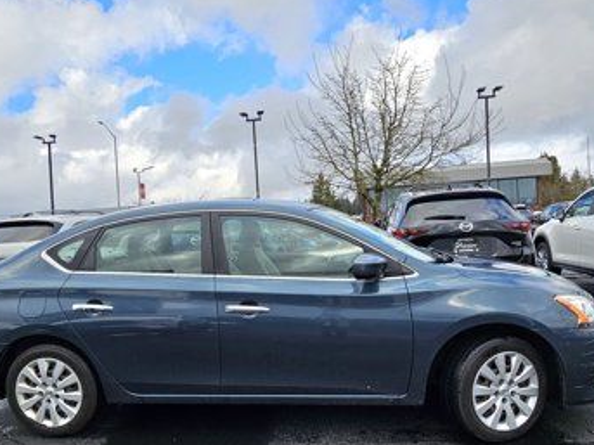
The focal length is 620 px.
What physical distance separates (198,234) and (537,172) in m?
76.0

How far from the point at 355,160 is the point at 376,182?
1164 millimetres

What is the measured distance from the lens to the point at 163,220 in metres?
4.25

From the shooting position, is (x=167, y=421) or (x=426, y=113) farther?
(x=426, y=113)

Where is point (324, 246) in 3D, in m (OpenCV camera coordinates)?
(0.18, 0.16, 4.03)

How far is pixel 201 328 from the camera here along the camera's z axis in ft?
12.8

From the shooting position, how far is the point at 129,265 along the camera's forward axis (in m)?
4.16

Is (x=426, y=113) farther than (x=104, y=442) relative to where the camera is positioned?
Yes

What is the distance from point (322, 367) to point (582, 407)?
6.58ft

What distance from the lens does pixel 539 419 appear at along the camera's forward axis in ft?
13.4

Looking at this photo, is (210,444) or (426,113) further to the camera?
(426,113)

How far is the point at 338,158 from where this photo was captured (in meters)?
23.3

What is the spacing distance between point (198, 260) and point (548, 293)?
7.30ft

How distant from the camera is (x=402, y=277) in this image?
390cm

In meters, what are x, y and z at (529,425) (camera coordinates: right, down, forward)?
(1.43, 1.25, 3.78)

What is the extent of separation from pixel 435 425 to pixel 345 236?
1414 mm

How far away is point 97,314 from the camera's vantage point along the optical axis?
158 inches

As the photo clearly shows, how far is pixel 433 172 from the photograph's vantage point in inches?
1024

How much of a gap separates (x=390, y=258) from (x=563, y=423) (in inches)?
63.7

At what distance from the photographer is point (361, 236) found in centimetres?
407

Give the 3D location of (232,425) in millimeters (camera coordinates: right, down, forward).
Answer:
(-449, 1416, 4226)
